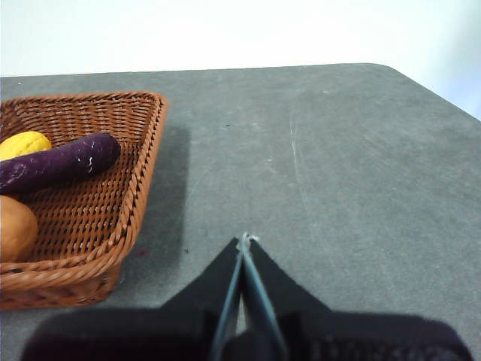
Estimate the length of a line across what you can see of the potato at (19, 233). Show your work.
Real size ≈ 4.1 cm
Edge pixels: (19, 201), (19, 258)
Size in the image = 258 − 201 = 57 px
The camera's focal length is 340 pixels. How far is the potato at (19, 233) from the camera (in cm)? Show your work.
Distance = focal length × real size / size in the image = 340 × 4.1 / 57 = 24.5 cm
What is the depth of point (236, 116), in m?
0.522
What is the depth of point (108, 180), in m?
0.355
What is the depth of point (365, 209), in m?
0.331
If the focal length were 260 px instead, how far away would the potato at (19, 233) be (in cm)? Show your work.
Distance = focal length × real size / size in the image = 260 × 4.1 / 57 = 18.7 cm
